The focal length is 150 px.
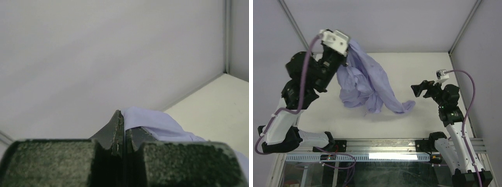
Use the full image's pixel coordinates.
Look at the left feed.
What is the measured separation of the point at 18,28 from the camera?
502 mm

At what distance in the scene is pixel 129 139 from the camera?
3.16 inches

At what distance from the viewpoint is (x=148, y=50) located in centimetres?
71.4

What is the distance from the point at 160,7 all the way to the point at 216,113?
568 millimetres

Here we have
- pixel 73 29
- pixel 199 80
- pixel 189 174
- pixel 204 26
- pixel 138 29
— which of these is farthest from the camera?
pixel 199 80

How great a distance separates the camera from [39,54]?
560 millimetres

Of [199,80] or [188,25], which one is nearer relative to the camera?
[188,25]

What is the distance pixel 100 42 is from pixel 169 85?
0.458m

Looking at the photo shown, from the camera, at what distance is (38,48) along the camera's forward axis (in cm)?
55.1

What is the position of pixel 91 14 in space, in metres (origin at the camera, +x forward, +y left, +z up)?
(0.559, 0.122, 0.297)

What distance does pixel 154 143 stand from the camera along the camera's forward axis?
0.033 m

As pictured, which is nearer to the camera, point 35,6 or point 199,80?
point 35,6

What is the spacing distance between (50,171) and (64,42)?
62.0cm

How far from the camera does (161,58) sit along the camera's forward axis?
0.761 meters

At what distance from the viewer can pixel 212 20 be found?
2.495ft

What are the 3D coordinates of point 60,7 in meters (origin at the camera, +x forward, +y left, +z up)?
(0.515, 0.220, 0.299)

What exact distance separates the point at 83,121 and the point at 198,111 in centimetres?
60.3
